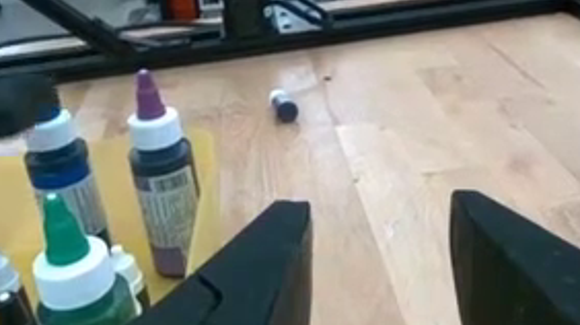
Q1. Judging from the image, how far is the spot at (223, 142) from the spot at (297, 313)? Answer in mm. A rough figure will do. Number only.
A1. 467

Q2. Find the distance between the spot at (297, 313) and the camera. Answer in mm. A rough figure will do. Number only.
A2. 83

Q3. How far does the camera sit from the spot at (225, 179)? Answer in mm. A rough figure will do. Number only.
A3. 492

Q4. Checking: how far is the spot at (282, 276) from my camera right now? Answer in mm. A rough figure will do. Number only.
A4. 75

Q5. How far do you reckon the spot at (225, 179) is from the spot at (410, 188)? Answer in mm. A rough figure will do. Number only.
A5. 136

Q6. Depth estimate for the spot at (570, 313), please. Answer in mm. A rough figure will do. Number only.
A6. 67

